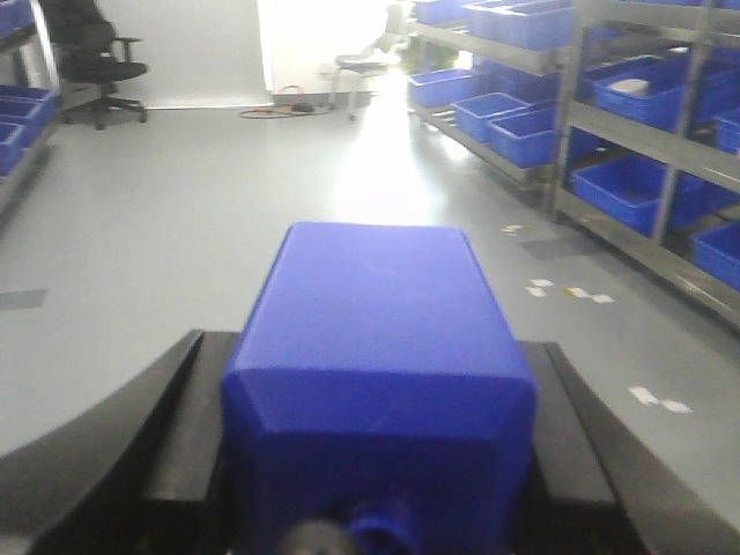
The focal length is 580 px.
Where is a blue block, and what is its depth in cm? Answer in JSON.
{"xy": [378, 387], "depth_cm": 7.8}
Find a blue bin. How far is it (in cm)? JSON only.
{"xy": [622, 185], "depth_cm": 252.3}
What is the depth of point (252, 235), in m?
2.525
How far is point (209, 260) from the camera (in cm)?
232.9
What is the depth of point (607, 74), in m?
2.496
